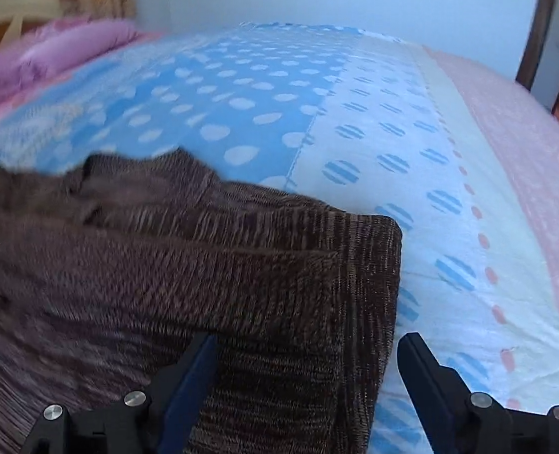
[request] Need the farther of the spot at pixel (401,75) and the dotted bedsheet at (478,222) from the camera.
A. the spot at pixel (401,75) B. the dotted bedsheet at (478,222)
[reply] A
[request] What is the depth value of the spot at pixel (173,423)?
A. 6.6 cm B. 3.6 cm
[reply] A
